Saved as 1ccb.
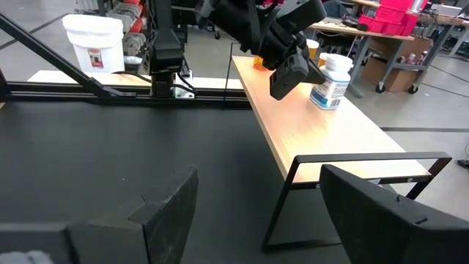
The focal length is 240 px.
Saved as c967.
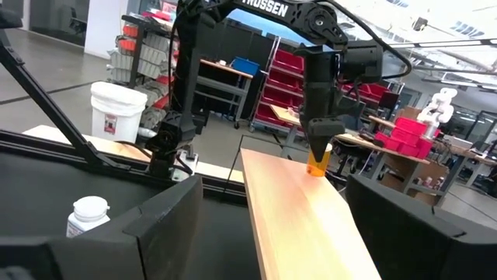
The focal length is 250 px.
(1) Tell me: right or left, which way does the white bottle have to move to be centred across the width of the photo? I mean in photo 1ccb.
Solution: Left.
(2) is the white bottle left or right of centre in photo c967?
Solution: Left.
